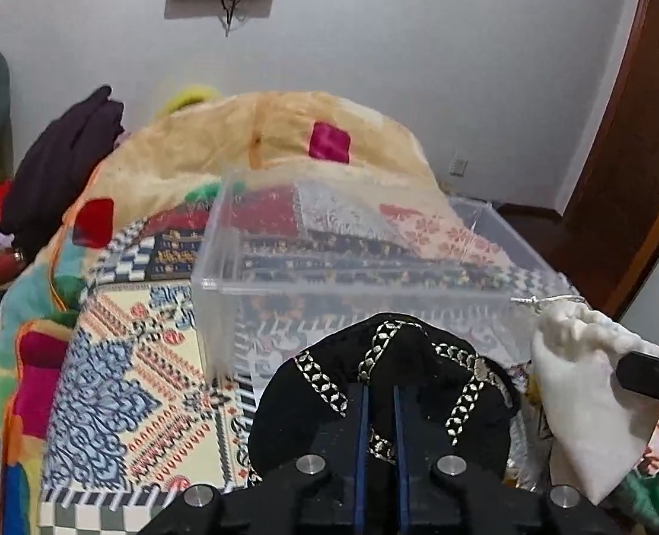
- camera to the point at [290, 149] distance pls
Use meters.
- 0.669 m
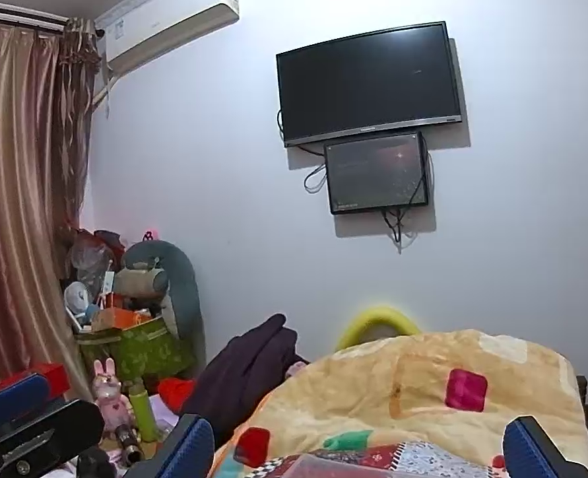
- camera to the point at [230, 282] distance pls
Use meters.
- 1.956 m
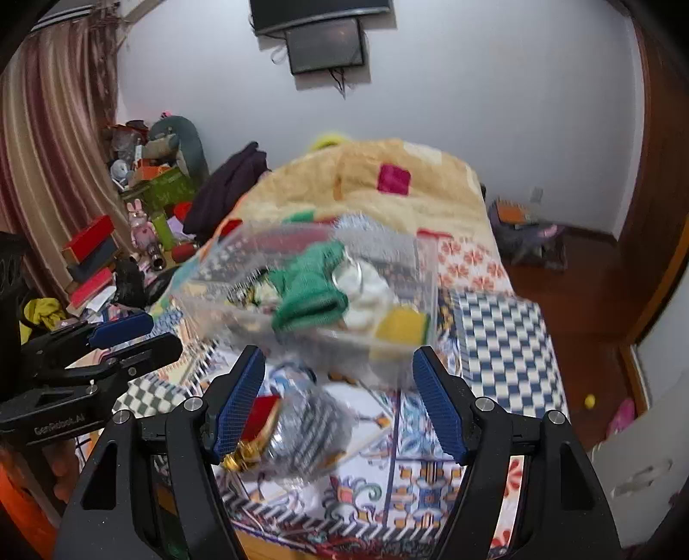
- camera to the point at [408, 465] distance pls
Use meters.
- 0.178 m
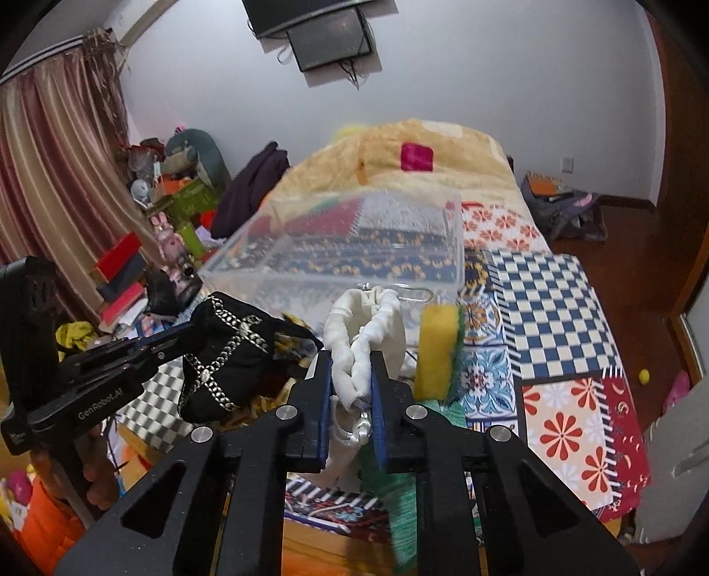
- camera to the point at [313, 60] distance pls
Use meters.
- 1.009 m
